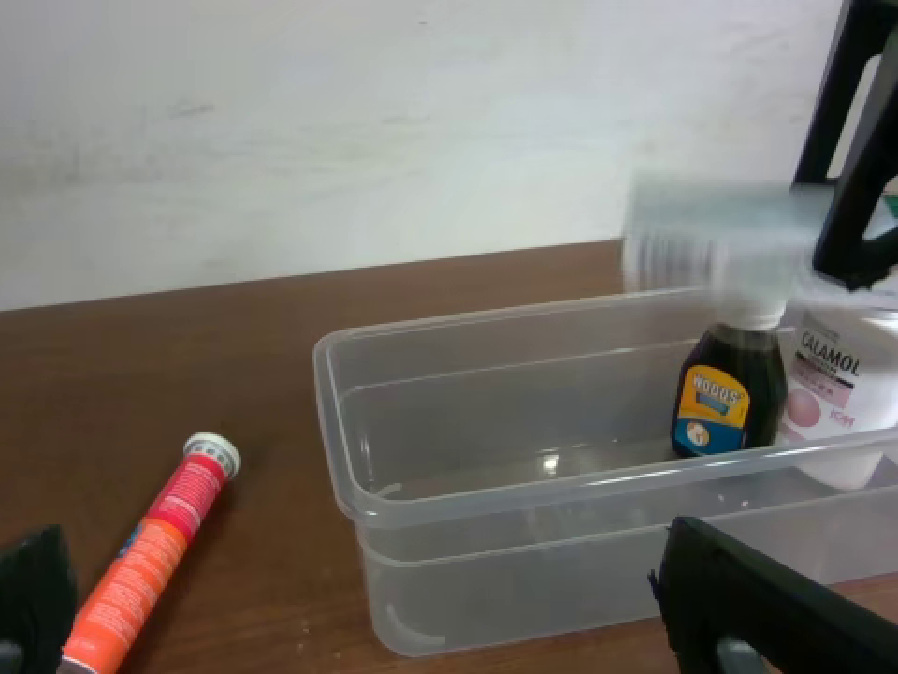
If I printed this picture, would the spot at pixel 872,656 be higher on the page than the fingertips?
no
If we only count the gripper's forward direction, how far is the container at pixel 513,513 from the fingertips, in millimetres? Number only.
97
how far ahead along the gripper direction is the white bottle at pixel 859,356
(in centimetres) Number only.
19.7
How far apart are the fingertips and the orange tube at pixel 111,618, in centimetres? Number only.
21.6
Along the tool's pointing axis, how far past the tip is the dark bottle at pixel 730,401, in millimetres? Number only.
201
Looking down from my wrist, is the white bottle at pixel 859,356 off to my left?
no
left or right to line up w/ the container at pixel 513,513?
right
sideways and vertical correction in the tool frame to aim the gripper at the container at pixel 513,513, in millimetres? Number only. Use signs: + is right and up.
(51, -80)
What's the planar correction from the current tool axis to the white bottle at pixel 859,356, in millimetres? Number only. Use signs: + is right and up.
(244, -68)
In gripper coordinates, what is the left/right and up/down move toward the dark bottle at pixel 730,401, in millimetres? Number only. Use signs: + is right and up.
(189, -97)
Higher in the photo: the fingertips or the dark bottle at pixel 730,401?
the dark bottle at pixel 730,401
